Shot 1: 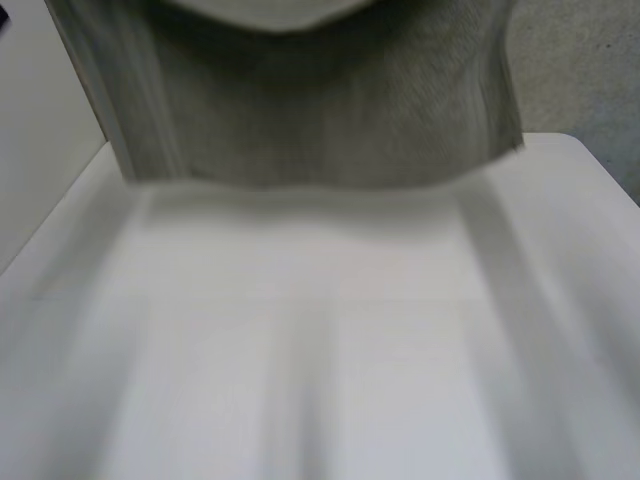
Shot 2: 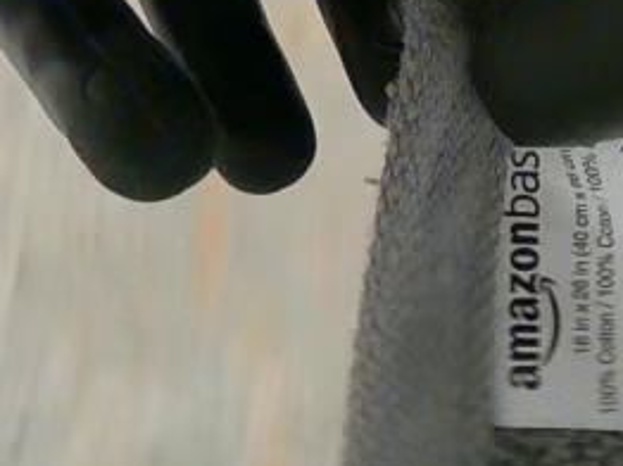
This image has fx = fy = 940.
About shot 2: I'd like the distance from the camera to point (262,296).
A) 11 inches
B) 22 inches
B)

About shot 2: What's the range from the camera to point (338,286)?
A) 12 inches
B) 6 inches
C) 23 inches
C)

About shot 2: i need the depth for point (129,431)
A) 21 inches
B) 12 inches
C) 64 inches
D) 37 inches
A)

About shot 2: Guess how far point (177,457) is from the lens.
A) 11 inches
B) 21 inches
B)

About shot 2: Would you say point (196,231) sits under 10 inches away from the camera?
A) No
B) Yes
A)

